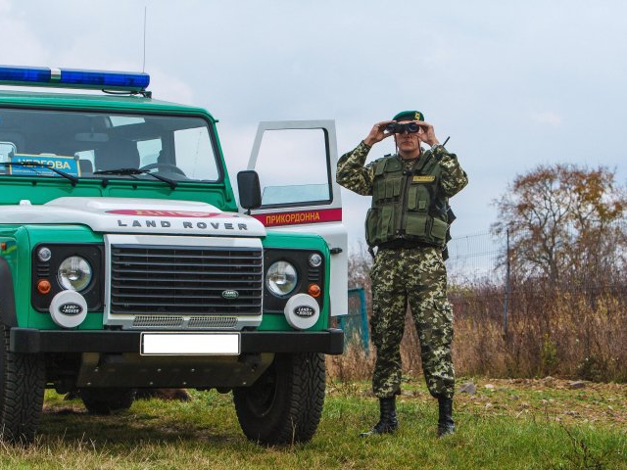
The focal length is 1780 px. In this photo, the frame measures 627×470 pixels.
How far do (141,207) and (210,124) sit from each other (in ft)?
6.43

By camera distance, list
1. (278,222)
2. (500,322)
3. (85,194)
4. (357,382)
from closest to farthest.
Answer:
(85,194) → (278,222) → (357,382) → (500,322)

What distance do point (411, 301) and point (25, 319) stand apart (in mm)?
2984

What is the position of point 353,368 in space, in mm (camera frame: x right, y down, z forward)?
(437, 1474, 19659)

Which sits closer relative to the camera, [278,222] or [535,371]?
[278,222]

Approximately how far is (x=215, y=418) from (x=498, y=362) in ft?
25.7

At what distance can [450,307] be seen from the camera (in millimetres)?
11464

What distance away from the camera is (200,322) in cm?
991

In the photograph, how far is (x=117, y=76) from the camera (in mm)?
13441

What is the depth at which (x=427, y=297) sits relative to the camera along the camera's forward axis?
1127 cm

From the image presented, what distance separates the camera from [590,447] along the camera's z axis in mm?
9939

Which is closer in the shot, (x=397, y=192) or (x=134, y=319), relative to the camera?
(x=134, y=319)

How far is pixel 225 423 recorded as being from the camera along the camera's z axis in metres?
13.0

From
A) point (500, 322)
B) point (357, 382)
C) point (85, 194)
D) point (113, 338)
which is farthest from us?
point (500, 322)

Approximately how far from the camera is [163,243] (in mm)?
9746

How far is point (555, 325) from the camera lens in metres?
20.9

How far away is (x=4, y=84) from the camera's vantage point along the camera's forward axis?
43.3 ft

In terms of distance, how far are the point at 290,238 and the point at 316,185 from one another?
3696 mm

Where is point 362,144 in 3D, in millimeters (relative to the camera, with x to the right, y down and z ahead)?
(332, -609, 11980)

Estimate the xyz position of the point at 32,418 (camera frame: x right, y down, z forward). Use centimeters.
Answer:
(-154, 101, 977)

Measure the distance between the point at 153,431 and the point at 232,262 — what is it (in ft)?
9.45

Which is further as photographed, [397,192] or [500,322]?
[500,322]

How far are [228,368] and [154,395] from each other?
558 cm
